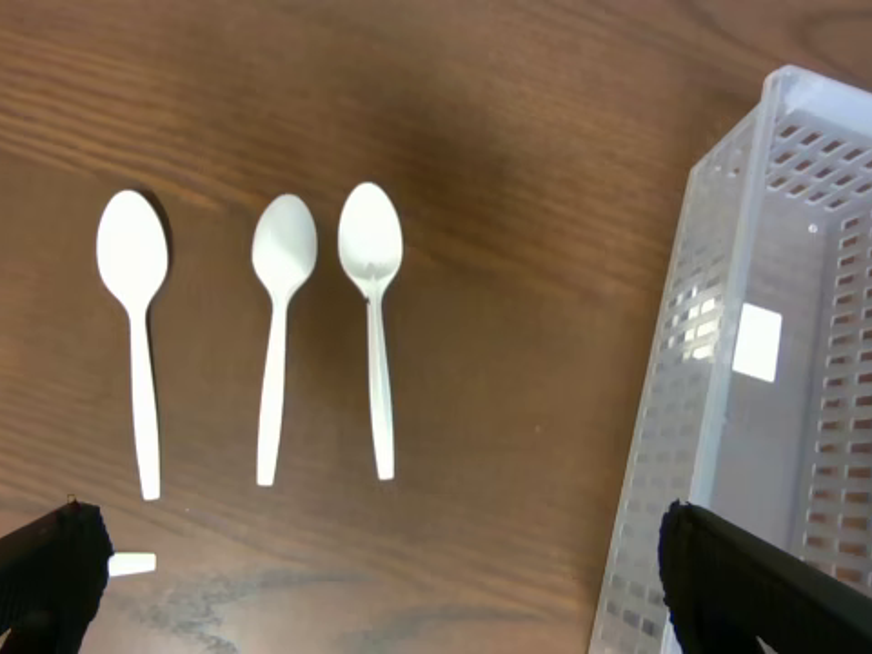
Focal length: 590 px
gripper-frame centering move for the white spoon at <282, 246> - Left: 5.4 cm / down: 3.6 cm.
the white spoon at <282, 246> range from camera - 34.2 cm.
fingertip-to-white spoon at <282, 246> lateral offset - Left: 5.4 cm.
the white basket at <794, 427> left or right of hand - Right.
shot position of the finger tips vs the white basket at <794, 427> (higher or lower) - Lower.
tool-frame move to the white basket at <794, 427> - Right: 25.5 cm / down: 13.9 cm / forward: 22.3 cm.
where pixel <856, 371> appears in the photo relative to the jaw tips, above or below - Above.
